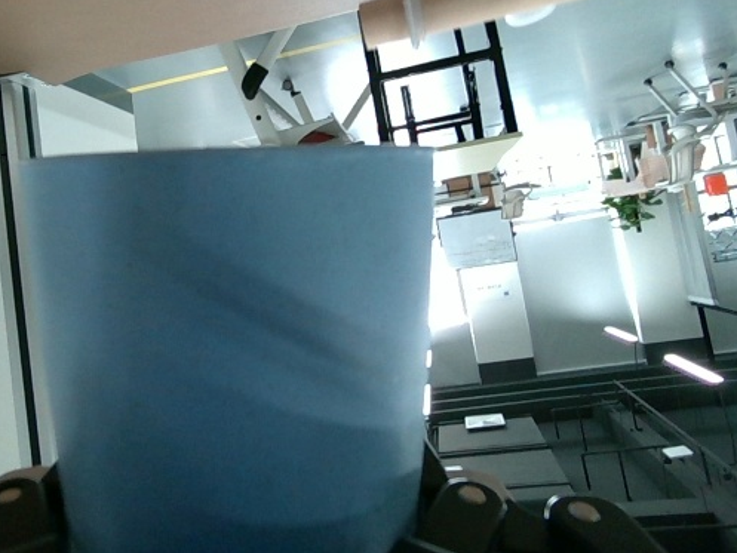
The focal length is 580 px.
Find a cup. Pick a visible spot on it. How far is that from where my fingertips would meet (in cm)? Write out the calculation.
Where the fingertips would meet: at (260, 423), depth ~ 16.4 cm
Cup: at (230, 350), depth ~ 11.4 cm
Ahead = object depth - fingertip depth = 11.4 - 16.4 = -5.0 cm
Right of the fingertips ~ -0.3 cm
Down from the fingertips ~ -3.4 cm
Straight-line distance = sqrt(ahead**2 + right**2 + down**2) = sqrt((-5.0)**2 + (-0.3)**2 + (-3.4)**2) = 6.1 cm
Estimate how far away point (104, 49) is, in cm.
55.1
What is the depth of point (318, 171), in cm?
11.1
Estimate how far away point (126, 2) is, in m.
0.465
